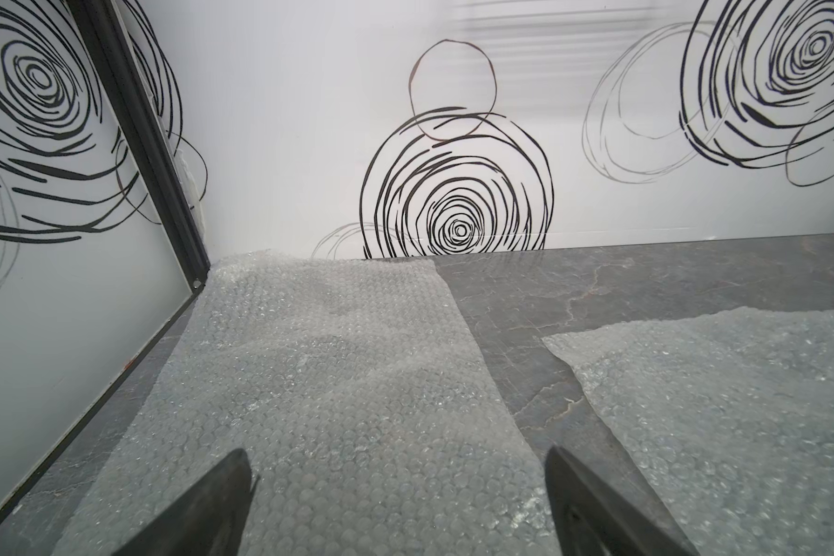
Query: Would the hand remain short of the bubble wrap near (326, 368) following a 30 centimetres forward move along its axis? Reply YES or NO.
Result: NO
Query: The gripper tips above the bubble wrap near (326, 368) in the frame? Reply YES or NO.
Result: NO.
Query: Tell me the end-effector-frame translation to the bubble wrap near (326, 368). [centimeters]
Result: The hand-frame displacement from the fingertips to the bubble wrap near (326, 368) is 6.3 centimetres to the left, 10.9 centimetres down and 15.7 centimetres forward.
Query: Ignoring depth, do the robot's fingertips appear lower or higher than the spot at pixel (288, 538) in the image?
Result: In the image, the robot's fingertips appear higher than the spot at pixel (288, 538).
